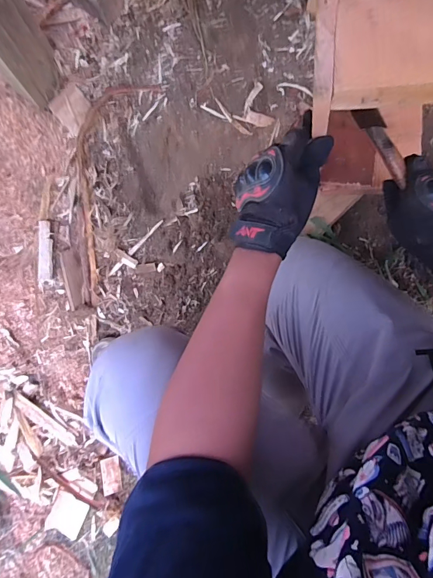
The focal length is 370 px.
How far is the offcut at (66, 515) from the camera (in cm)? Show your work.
Edge pixels: (65, 491), (46, 531)
True size ≈ 10.7 cm
Size in the image = sqrt((65 - 46)^2 + (531 - 491)^2) = 44 px
Depth = focal length * true size / size in the image = 370 * 10.7 / 44 = 90.0 cm
